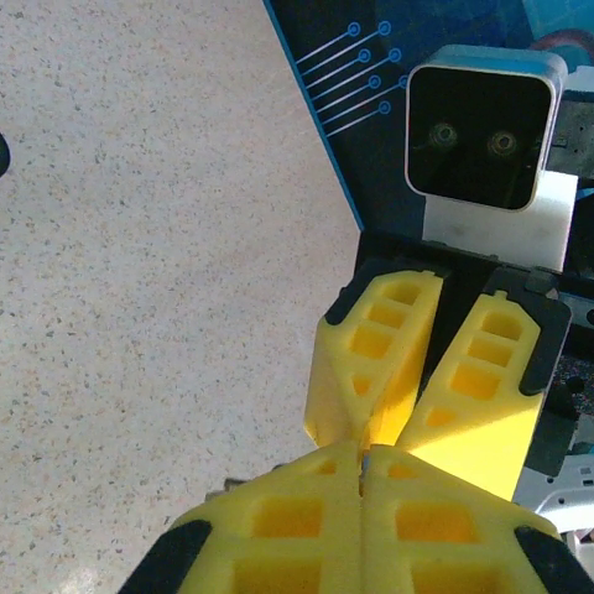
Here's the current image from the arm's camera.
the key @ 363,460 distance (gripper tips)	0.013 metres.
